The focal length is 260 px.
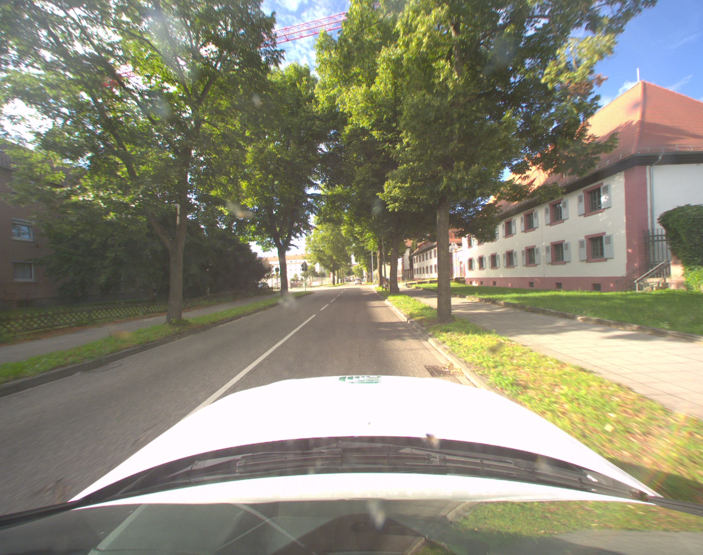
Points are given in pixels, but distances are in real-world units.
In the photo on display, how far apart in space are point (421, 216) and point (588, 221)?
10606 mm

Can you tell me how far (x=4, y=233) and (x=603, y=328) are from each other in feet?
99.4

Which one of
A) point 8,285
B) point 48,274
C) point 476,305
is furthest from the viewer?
point 8,285

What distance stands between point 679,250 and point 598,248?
4902mm

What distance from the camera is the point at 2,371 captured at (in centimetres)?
436

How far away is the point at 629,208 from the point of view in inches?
564

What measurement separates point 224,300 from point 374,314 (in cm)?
1260

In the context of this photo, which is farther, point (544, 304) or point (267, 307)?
point (267, 307)

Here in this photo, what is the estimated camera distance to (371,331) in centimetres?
740

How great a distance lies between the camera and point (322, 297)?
71.1 feet

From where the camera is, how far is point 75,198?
7.29 metres

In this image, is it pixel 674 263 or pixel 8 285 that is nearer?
pixel 674 263

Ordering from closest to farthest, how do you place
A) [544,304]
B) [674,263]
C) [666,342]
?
1. [666,342]
2. [544,304]
3. [674,263]

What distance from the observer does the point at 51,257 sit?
55.1 feet

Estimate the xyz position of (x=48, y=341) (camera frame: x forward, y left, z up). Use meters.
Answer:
(7.02, 8.21, -1.74)

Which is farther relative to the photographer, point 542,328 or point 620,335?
point 542,328

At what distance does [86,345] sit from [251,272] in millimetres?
21959

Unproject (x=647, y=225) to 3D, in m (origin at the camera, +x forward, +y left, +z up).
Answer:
(13.93, -15.42, 2.65)

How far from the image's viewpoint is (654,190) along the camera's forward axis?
13905 mm

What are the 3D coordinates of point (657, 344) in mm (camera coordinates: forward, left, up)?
(4578, -5233, -1170)

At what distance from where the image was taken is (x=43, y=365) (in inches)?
189

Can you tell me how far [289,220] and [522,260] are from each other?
2084 cm

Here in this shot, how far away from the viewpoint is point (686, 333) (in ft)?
15.5
